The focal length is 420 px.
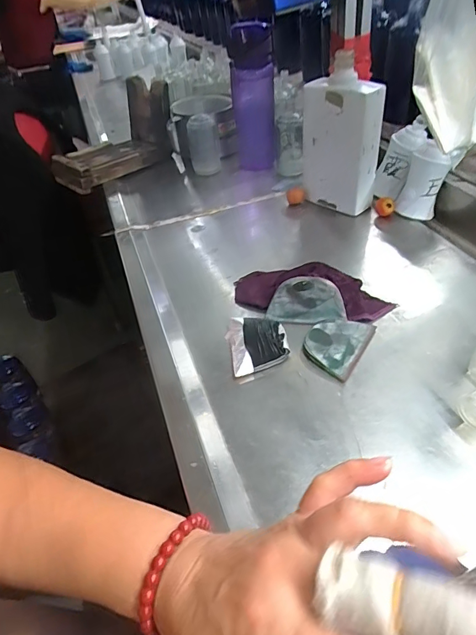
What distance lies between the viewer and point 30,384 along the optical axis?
1043mm

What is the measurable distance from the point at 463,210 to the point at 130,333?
111.0 cm

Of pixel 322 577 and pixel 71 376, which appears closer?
pixel 322 577

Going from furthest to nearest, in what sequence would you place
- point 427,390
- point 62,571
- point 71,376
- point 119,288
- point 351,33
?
point 119,288
point 71,376
point 351,33
point 427,390
point 62,571

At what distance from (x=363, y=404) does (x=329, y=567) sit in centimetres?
22.9

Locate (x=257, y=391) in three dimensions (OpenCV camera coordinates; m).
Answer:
(0.019, 0.072, 0.408)

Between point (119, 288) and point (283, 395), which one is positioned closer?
point (283, 395)

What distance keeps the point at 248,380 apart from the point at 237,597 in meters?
0.246

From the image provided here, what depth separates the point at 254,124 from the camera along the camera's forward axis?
80.0 centimetres

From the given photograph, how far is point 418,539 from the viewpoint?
17.3 cm

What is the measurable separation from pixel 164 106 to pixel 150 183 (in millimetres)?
147

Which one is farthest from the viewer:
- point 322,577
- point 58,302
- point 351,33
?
point 58,302

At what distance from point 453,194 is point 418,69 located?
0.872ft

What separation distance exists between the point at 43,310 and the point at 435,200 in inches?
44.72

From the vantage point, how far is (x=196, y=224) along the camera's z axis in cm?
69.4

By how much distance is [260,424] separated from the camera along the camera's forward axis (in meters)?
0.376

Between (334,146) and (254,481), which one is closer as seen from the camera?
(254,481)

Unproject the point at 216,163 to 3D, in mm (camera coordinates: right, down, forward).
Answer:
(-42, -296, 809)

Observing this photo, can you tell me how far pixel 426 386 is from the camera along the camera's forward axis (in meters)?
0.399

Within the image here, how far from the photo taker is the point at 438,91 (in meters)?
0.416

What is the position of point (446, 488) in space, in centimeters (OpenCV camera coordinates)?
(16.0, 13.1, 32.2)

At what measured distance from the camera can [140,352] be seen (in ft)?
4.170

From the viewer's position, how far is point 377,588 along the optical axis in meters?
0.159
